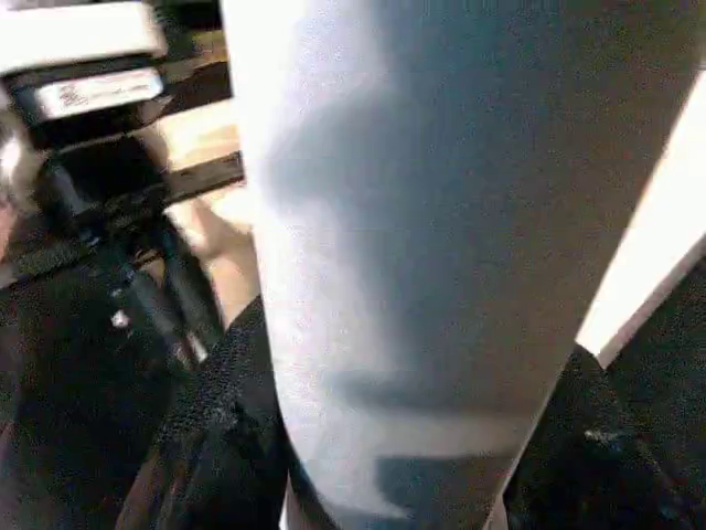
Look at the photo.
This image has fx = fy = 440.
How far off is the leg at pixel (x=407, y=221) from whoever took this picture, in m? 0.043 meters.
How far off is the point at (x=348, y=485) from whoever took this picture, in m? 0.070 meters.
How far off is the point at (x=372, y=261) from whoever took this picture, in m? 0.046 meters.
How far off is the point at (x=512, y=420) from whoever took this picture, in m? 0.061 meters.
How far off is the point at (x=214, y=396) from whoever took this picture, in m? 0.068 meters.
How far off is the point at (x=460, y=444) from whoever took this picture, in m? 0.061 meters.
